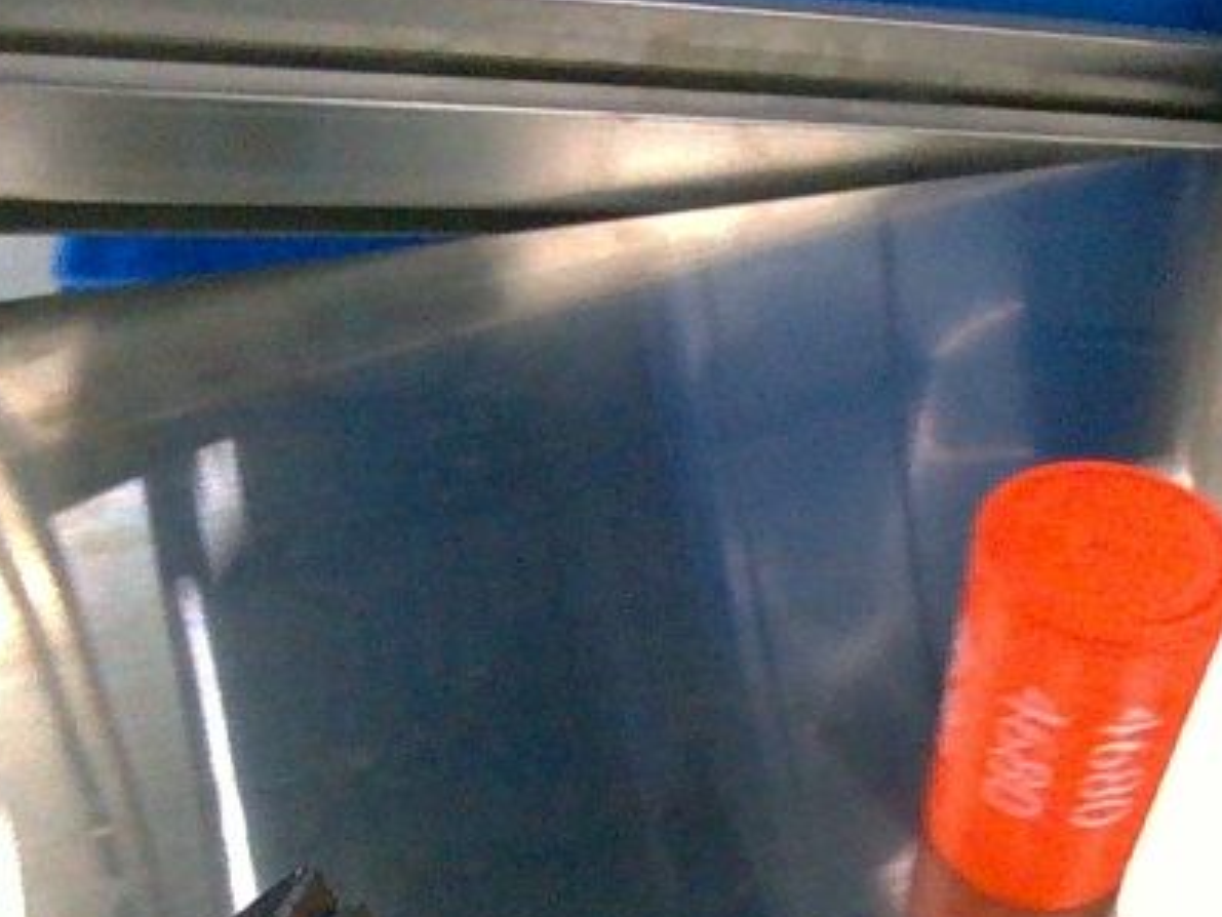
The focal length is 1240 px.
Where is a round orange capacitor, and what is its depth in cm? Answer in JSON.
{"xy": [1103, 583], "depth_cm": 21.3}
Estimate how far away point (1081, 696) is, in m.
0.215
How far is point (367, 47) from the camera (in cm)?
46.6
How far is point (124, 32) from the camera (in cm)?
44.1
